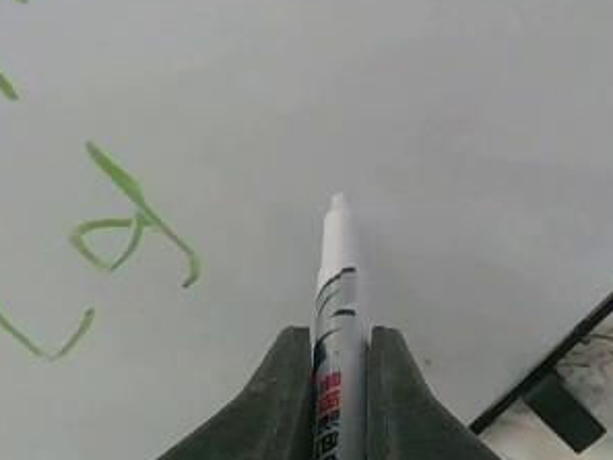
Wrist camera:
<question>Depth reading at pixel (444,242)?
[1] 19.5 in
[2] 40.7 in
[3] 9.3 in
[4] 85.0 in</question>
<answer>3</answer>
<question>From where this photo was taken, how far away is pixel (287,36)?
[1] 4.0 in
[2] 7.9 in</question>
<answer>2</answer>
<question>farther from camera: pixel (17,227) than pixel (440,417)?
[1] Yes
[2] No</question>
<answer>1</answer>
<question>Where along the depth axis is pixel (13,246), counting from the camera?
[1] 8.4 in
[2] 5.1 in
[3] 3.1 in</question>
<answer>1</answer>
